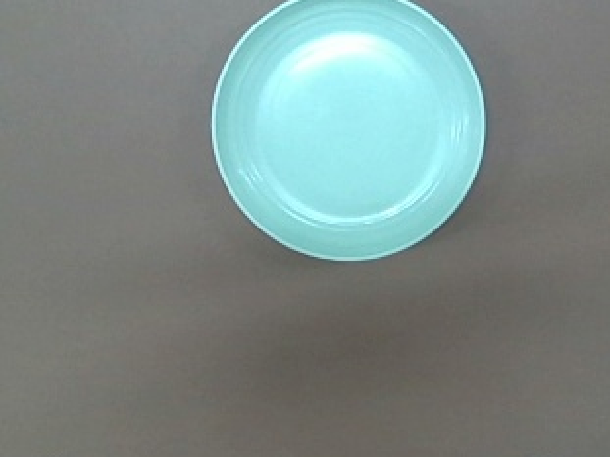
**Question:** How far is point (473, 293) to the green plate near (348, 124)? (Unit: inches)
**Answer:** 6.5

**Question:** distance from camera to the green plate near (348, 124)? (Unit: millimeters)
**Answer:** 565

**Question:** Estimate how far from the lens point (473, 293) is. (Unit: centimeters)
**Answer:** 59.0

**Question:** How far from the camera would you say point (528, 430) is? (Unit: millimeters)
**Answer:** 611

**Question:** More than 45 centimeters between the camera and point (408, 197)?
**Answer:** yes

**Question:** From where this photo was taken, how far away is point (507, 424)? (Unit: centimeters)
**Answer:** 61.1

